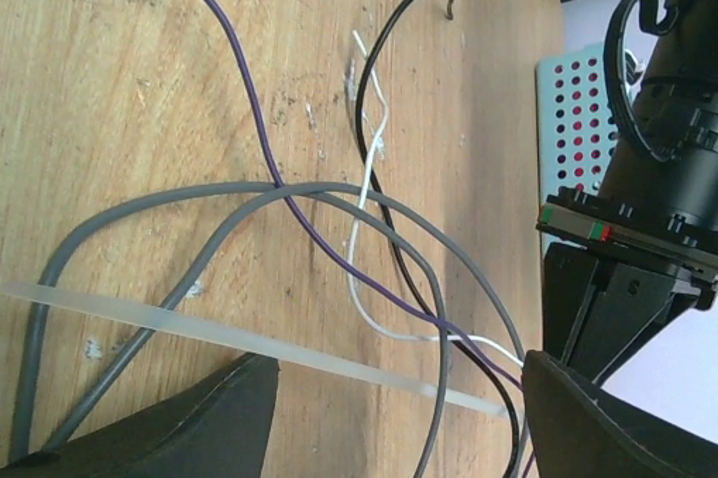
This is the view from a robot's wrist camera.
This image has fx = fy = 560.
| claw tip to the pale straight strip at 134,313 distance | 64 millimetres. |
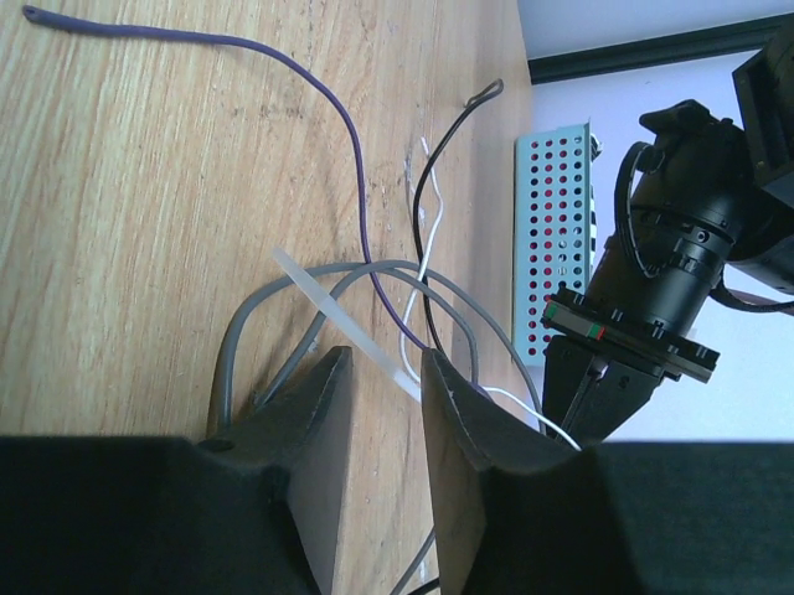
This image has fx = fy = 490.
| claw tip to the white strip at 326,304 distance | 24 millimetres. |
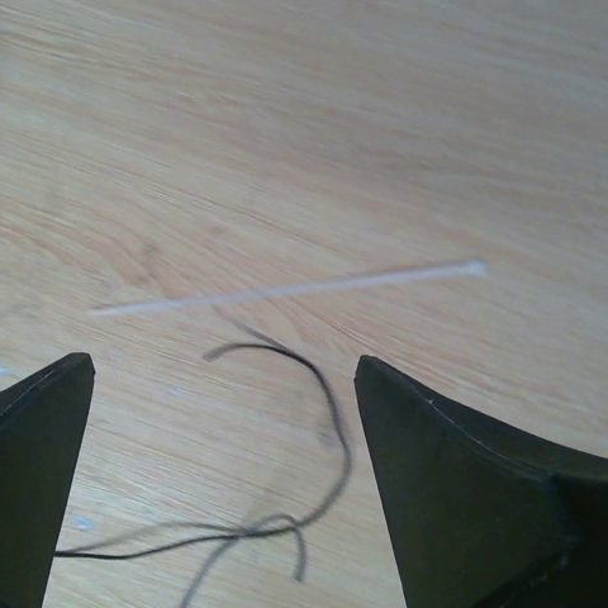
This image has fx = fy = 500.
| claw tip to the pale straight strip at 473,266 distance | 232 millimetres. |
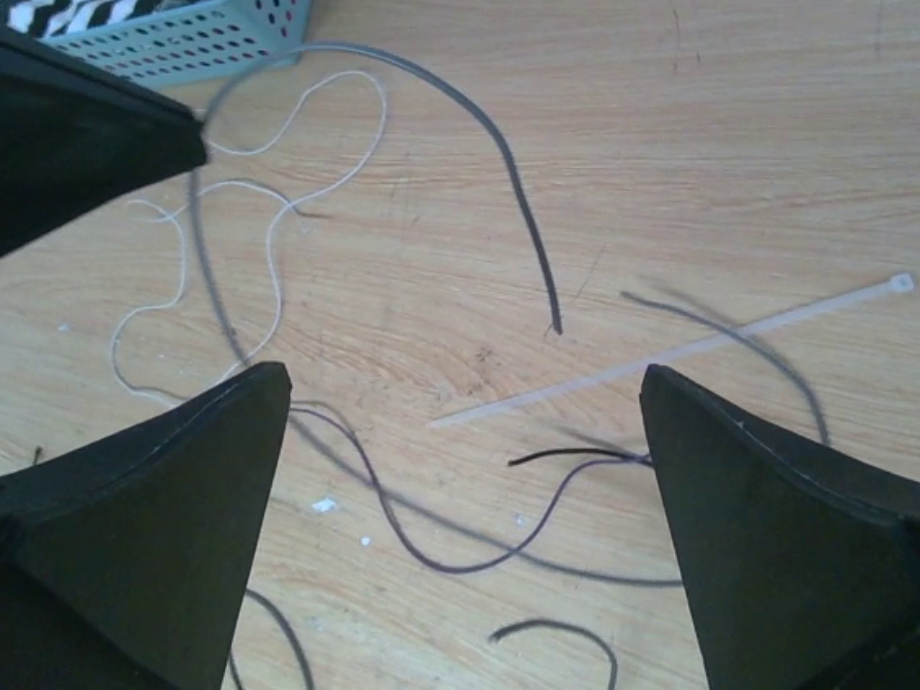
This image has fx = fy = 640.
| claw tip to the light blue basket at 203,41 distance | 434 millimetres. |
